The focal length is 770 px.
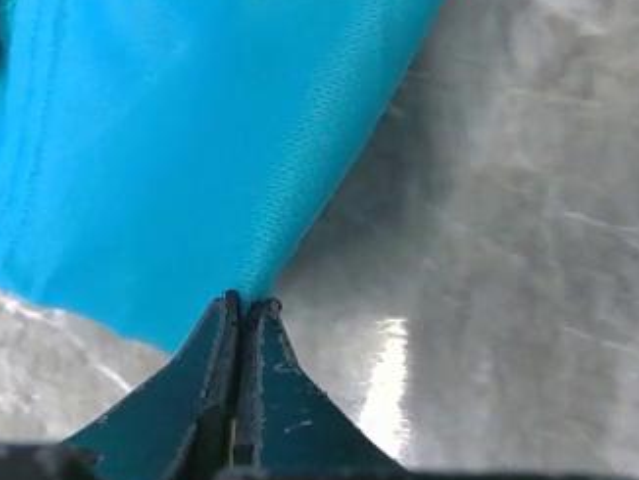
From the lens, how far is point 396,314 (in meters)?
0.245

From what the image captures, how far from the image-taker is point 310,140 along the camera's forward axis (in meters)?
0.210

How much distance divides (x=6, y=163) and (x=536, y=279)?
0.588 ft

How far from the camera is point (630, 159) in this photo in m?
0.228

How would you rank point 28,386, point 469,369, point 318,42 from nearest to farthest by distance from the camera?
point 318,42 < point 469,369 < point 28,386

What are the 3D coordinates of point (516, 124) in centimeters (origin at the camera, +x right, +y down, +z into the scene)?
(6.0, -3.5, 23.6)

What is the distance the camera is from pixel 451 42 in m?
0.242

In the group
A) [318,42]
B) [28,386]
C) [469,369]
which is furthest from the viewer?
[28,386]

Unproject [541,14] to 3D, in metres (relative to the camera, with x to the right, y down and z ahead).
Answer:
(0.067, -0.069, 0.235)

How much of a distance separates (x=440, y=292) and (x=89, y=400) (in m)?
0.132

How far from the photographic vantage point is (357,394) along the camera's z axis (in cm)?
24.8

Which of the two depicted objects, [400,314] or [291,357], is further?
[400,314]

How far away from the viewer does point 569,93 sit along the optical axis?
0.233m

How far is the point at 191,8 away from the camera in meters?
0.248

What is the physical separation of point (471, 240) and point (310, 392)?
0.151 metres

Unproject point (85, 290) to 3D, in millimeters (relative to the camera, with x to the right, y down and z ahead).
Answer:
(-79, 17, 255)

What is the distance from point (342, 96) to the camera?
8.29 inches

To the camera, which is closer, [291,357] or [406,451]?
[291,357]

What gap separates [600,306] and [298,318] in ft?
0.305

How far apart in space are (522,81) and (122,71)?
128 mm

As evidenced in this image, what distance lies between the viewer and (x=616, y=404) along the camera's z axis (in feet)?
0.748

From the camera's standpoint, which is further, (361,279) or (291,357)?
(361,279)

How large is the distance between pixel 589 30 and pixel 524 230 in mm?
62
